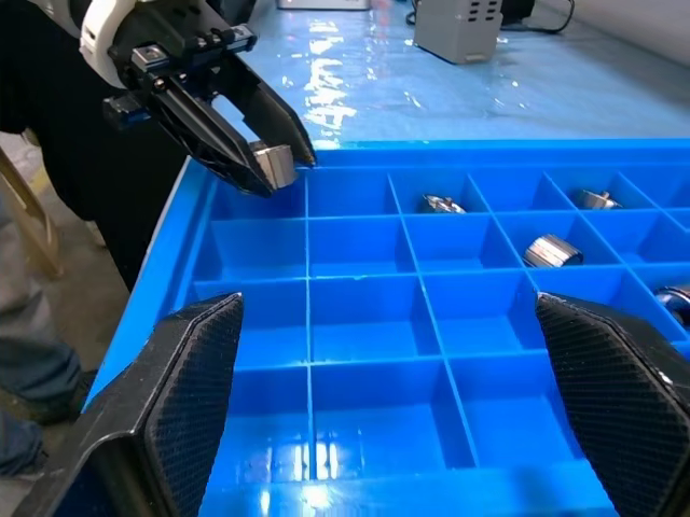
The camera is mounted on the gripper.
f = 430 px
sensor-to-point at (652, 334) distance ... 74mm.
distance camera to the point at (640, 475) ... 67mm.
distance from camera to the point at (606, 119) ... 461mm.
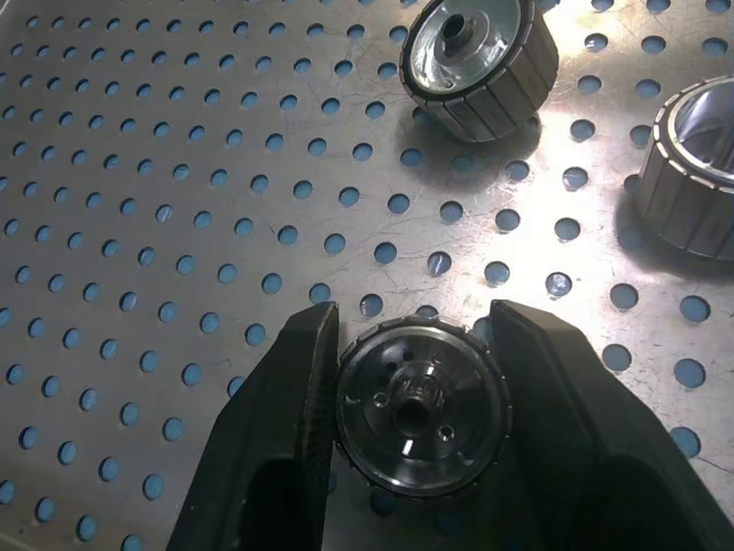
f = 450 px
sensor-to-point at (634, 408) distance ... 67mm.
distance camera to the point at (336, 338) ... 115mm.
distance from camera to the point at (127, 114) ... 163mm.
